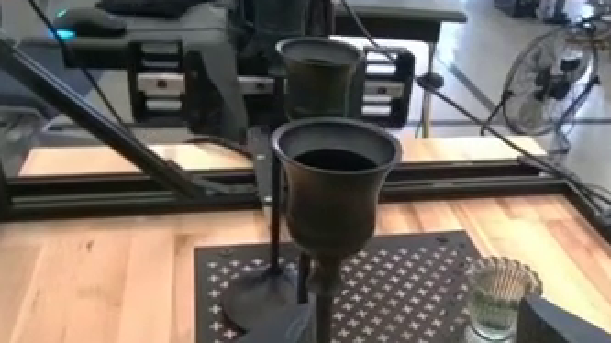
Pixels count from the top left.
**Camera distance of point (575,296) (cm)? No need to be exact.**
about 62cm

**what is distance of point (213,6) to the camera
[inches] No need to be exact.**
about 51in

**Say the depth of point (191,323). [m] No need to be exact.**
about 0.58m

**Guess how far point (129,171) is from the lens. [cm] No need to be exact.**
about 79cm

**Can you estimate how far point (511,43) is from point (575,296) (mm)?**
about 3998mm

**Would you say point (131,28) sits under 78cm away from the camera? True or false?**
false

